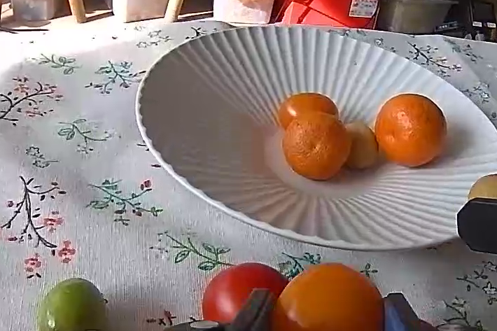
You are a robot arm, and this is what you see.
**Question:** What would you say the width of the mandarin at 410,129 is, in centimetres? Tell me briefly.
**Answer:** Best guess: 4.0 centimetres.

**Question:** What depth would a depth sensor at the camera report for the orange tomato at 297,104, in centimetres? Tell me briefly.
**Answer:** Roughly 29.7 centimetres.

**Question:** Quick one: the mandarin at 410,129 or the red tomato at 223,297, which is farther out from the camera? Tell me briefly.
**Answer:** The mandarin, it's more distant.

**Question:** Camera distance of the white ribbed plate, in centimetres? Tell me briefly.
**Answer:** That's 28.9 centimetres.

